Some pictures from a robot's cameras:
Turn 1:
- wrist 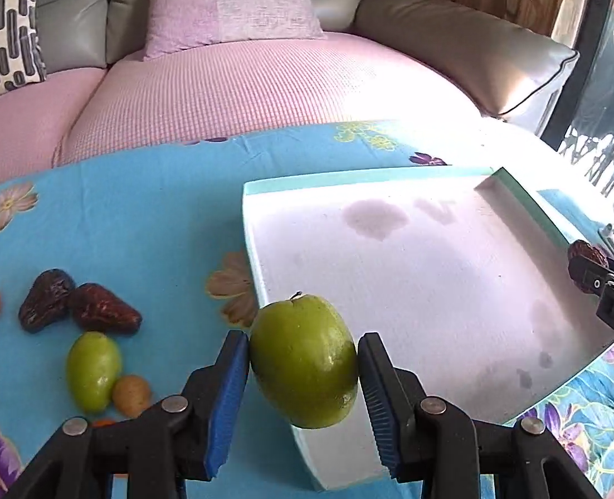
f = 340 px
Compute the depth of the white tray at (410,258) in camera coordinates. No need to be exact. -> It's roughly 27cm from the lens.
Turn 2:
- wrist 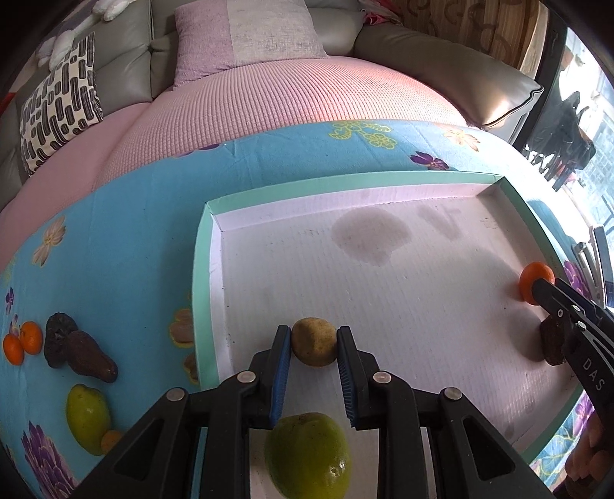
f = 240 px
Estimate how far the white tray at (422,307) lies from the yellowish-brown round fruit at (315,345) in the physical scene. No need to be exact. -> About 8cm.
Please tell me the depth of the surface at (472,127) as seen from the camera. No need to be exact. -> Looks like 34cm.
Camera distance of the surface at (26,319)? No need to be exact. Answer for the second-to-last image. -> 19cm or so.
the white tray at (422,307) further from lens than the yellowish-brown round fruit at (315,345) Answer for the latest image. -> Yes
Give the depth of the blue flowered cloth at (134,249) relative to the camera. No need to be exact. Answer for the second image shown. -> Estimated at 16cm.
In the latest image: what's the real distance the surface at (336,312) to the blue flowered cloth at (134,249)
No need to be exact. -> About 17cm, straight-line.
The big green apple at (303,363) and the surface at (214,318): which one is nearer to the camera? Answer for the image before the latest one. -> The closer one is the big green apple at (303,363).
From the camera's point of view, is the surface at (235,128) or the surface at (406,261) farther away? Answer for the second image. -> The surface at (235,128) is further.
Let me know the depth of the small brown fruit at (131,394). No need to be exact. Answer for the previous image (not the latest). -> The small brown fruit at (131,394) sits about 16cm away.
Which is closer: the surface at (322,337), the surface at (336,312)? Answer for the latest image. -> The surface at (322,337), it seems.
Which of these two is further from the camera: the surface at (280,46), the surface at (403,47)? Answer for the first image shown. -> I think the surface at (403,47).
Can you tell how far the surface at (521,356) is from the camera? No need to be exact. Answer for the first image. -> Roughly 22cm from the viewpoint.
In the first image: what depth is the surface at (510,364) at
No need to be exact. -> Somewhere near 21cm.
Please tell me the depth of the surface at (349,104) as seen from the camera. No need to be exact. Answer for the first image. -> Roughly 47cm from the viewpoint.
